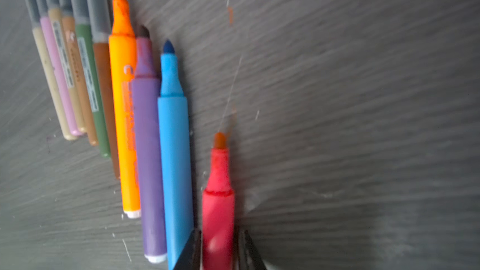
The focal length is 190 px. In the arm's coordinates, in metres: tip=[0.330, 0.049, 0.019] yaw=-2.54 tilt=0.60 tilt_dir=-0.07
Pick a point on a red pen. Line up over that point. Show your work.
Red pen: pixel (218, 194)
Going straight down, the gripper lands at: (219, 238)
Error right in the picture ~ 0.003 m
Error up in the picture ~ 0.024 m
Picture right, in the arm's axes = (cos(yaw), sin(yaw)) = (cos(-2.54), sin(-2.54)) = (-0.824, -0.566)
Picture up, in the arm's axes = (-sin(yaw), cos(yaw)) = (0.566, -0.824)
Move = error right * picture right + error up * picture up = 0.003 * (-0.824, -0.566) + 0.024 * (0.566, -0.824) = (0.011, -0.021) m
Goal = tip + move = (0.330, 0.049) + (0.011, -0.021) = (0.341, 0.028) m
Distance to move = sqrt(0.011**2 + (-0.021)**2) = 0.024 m
Already lined up (within 0.02 m)? 0.024 >= 0.02, so no
